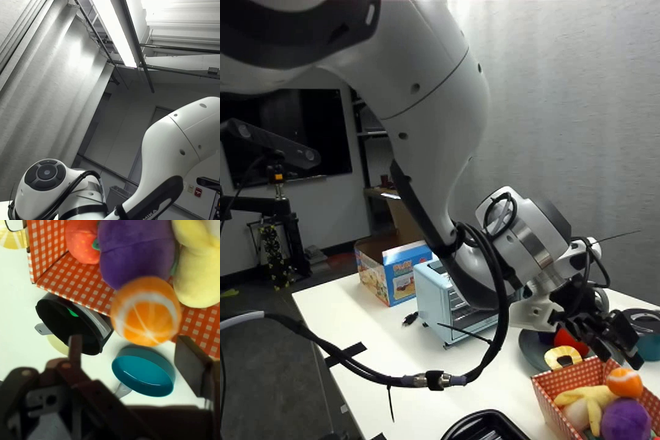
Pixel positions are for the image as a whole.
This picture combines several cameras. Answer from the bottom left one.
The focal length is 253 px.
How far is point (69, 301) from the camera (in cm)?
31.5
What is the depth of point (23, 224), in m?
0.266
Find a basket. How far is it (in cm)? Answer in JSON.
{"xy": [79, 284], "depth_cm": 30.9}
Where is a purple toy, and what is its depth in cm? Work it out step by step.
Location: (137, 236)
Endpoints: (99, 246), (173, 232)
Span in pixels = √((173 - 99)² + (246 - 232)²) = 75 px
Real span ≈ 5.9 cm
Depth = focal length · real span / span in pixels = 253 · 5.9 / 75 = 19.9 cm
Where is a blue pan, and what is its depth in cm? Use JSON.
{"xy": [144, 374], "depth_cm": 47.9}
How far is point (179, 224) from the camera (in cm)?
18.3
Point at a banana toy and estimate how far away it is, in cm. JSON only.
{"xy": [213, 271], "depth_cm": 19.0}
